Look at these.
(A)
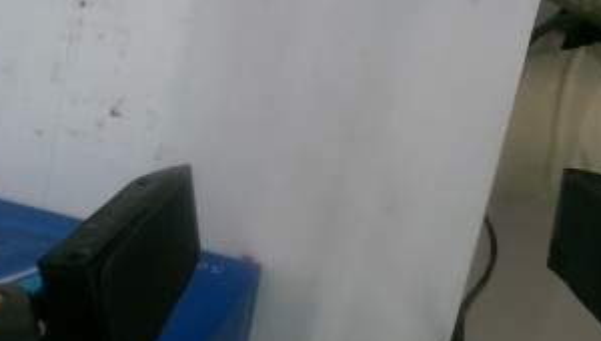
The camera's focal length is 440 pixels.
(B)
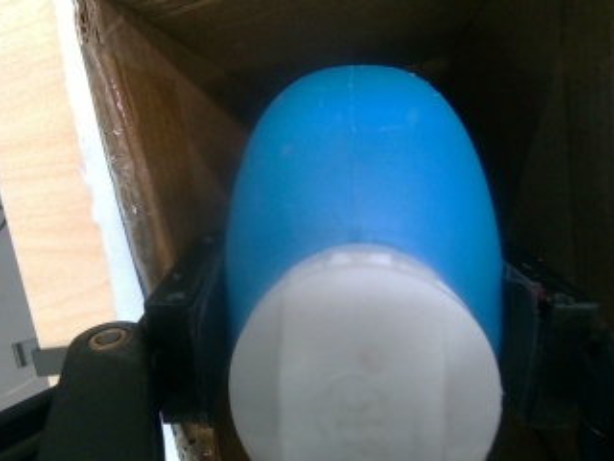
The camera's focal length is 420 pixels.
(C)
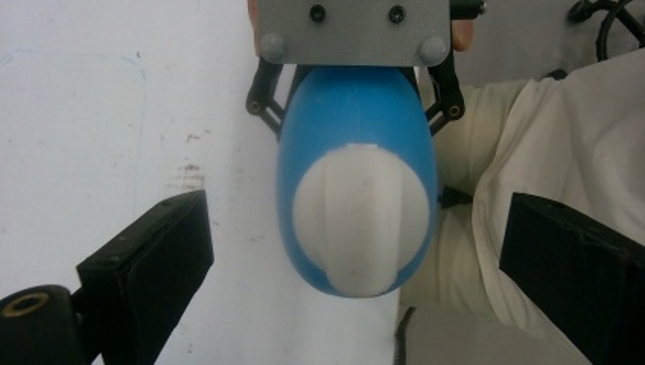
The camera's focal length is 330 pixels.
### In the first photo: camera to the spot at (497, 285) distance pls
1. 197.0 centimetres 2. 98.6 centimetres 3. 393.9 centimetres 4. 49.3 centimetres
2. 98.6 centimetres

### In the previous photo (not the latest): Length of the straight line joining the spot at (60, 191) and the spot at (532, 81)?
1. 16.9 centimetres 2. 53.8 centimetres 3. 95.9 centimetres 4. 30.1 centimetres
4. 30.1 centimetres

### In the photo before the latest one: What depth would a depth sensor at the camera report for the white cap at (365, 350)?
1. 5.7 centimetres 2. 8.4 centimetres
1. 5.7 centimetres

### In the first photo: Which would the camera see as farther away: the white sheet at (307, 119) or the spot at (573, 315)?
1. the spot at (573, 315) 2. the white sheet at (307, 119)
1. the spot at (573, 315)

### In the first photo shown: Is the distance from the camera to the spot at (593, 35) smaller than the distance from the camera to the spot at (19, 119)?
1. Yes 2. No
2. No

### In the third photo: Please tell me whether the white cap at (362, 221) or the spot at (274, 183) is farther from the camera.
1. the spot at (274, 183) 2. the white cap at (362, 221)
1. the spot at (274, 183)

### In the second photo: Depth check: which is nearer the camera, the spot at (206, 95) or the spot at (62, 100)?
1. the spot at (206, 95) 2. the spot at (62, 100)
1. the spot at (206, 95)

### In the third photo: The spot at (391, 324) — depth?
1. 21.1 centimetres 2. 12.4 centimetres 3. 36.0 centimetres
3. 36.0 centimetres

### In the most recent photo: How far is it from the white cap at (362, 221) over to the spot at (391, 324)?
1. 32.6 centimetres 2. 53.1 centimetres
1. 32.6 centimetres

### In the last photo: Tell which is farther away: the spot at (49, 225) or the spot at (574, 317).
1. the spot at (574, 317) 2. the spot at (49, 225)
2. the spot at (49, 225)

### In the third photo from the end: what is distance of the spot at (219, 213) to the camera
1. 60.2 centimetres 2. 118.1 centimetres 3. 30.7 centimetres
3. 30.7 centimetres

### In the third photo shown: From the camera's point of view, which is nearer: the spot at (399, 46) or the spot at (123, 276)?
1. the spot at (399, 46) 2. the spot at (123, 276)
2. the spot at (123, 276)

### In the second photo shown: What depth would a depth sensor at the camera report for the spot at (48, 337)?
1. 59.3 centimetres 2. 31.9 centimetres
2. 31.9 centimetres

